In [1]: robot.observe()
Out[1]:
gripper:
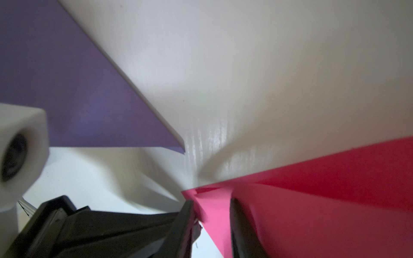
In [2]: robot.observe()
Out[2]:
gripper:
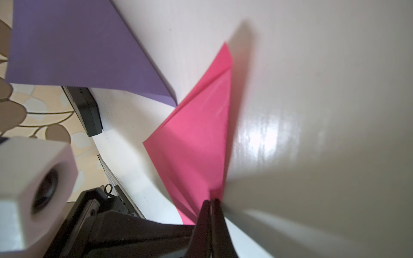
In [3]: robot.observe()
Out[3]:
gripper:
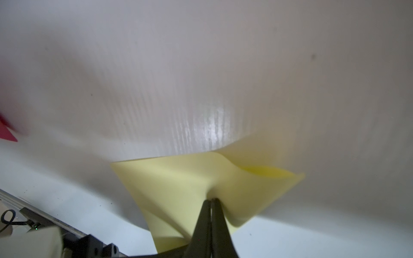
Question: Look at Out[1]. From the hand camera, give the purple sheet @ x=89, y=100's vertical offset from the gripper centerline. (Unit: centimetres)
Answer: up 5.9 centimeters

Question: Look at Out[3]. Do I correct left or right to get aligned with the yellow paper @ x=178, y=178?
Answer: left

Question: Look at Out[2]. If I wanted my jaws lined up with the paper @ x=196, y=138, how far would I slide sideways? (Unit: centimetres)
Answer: left 0.8 centimeters

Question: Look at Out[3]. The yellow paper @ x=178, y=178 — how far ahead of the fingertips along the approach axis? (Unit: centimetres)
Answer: ~0.8 centimeters

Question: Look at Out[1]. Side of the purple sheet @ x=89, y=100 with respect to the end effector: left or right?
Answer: left

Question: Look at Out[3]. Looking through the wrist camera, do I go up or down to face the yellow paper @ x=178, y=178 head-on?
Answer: up

